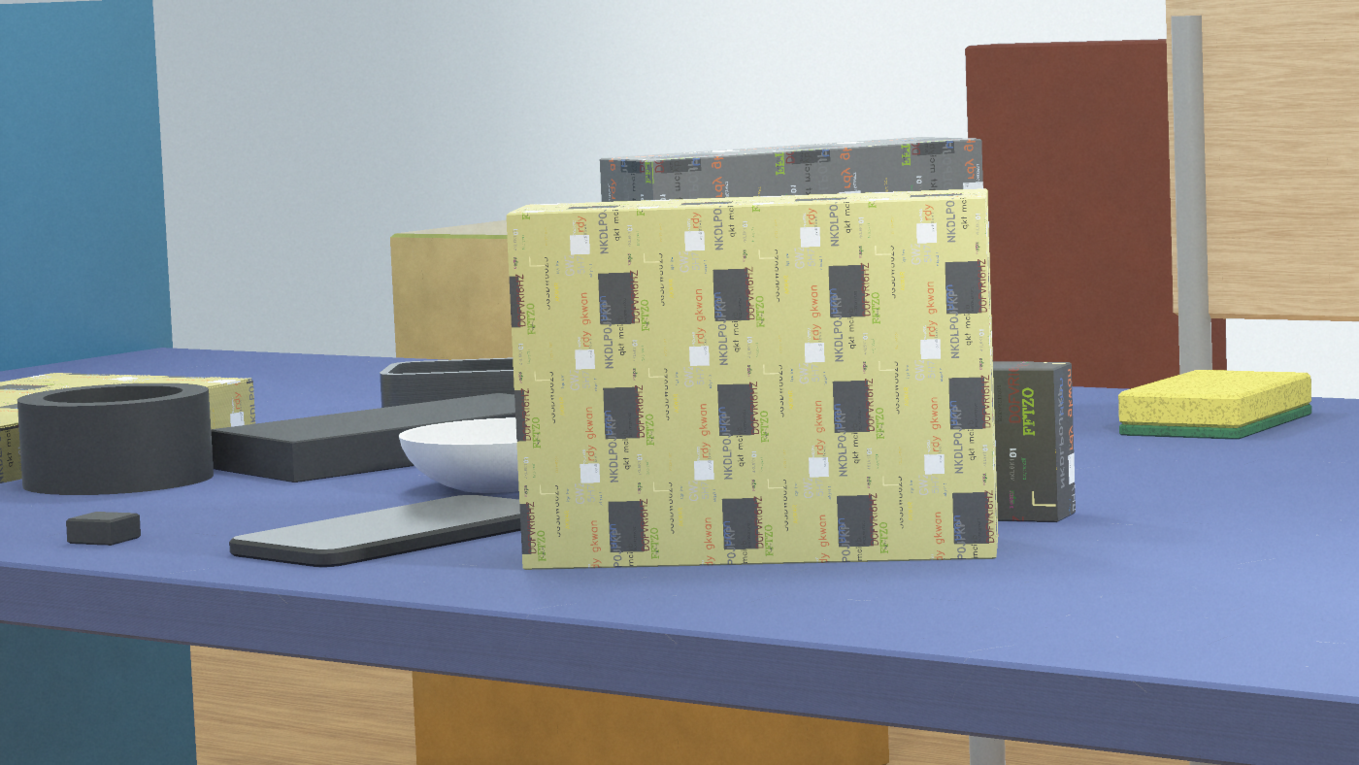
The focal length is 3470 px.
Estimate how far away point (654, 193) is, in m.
1.904
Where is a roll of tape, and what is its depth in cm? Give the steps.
Pixel: (115, 438)
Opposite edges: (20, 444), (210, 433)
Apparent size = √((210 − 20)² + (444 − 433)²) = 190 px
Physical size ≈ 10.2 cm
Distance from the camera = focal length × physical size / apparent size = 3470 × 10.2 / 190 = 186.3 cm
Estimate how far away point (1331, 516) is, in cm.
161.0
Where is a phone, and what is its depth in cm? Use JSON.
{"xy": [382, 532], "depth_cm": 162.7}
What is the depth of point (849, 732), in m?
3.766
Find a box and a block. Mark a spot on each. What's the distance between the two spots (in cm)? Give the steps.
Box: at (754, 380), depth ≈ 153.3 cm
Block: at (103, 528), depth ≈ 167.5 cm
Offset in the image plane ≈ 31.9 cm
Depth offset = 167.5 − 153.3 = 14.2 cm
Distance = √(offset in the image plane² + depth offset²) = √(31.9² + 14.2²) = 34.9 cm
